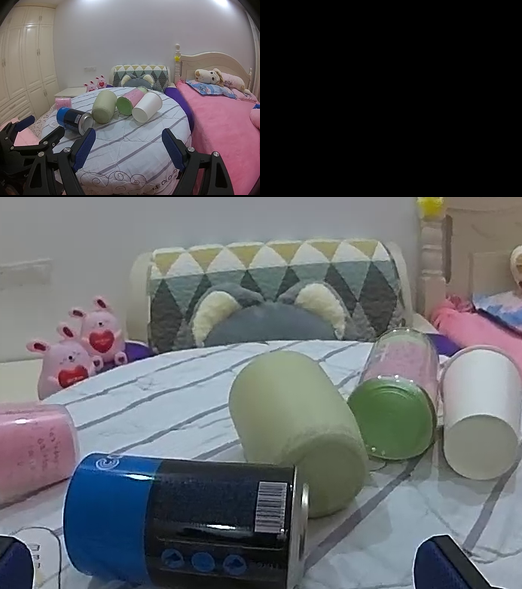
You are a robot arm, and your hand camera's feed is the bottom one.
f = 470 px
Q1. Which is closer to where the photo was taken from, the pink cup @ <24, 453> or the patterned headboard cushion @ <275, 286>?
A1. The pink cup.

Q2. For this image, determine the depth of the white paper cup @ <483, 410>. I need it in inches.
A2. 10.1 inches.

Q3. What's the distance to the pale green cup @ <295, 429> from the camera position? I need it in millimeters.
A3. 253 millimeters.

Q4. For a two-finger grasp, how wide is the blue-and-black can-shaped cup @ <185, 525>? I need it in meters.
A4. 0.060 meters.

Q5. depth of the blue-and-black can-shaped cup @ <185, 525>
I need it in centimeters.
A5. 19.4 centimeters.

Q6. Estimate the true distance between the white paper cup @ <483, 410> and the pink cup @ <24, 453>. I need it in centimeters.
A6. 29.4 centimeters.

